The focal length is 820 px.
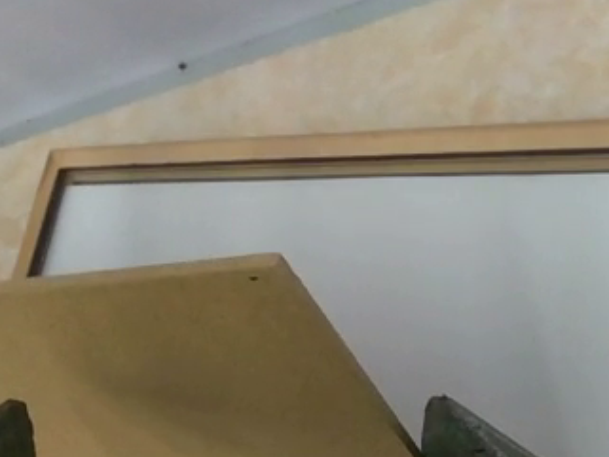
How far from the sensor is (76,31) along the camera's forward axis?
57.9 centimetres

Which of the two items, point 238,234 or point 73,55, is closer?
point 238,234

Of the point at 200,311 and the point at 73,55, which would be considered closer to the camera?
the point at 200,311

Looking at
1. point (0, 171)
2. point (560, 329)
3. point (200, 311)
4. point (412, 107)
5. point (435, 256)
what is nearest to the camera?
point (200, 311)

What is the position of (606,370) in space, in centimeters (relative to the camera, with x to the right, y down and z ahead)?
(13.6, 6.5, 37.8)

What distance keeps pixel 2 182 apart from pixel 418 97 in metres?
0.344

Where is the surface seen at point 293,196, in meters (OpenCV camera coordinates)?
(-0.008, -0.019, 0.499)

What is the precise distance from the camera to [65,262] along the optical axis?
57.0 cm

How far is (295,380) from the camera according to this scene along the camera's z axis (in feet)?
0.445

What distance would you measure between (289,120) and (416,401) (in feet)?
0.662

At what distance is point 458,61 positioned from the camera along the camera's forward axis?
483 mm

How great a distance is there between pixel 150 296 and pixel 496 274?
0.313 meters

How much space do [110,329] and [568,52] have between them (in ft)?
1.214

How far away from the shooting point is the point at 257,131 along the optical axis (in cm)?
53.3

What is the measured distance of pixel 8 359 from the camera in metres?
0.165

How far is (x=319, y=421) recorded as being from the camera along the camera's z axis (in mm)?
142

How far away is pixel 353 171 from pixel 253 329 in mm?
362

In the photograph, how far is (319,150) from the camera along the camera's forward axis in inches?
19.79

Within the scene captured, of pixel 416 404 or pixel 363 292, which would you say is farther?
pixel 363 292

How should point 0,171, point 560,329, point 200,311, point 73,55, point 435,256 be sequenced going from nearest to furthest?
1. point 200,311
2. point 560,329
3. point 435,256
4. point 73,55
5. point 0,171

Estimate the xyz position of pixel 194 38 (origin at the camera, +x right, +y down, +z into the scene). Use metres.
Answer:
(-0.078, -0.131, 0.583)

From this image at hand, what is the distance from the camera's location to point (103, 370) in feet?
0.508

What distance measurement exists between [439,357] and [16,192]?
0.373 m
